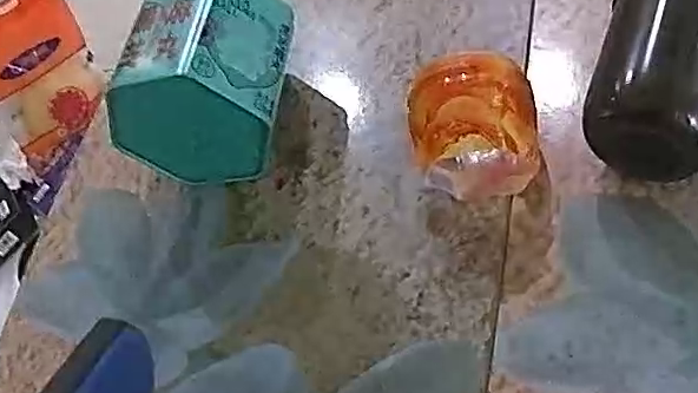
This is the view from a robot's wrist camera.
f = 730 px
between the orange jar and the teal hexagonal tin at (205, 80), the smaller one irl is the orange jar.
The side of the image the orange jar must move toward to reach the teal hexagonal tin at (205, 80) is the left.
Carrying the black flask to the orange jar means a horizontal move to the left in the frame.
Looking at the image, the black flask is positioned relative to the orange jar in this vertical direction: up.
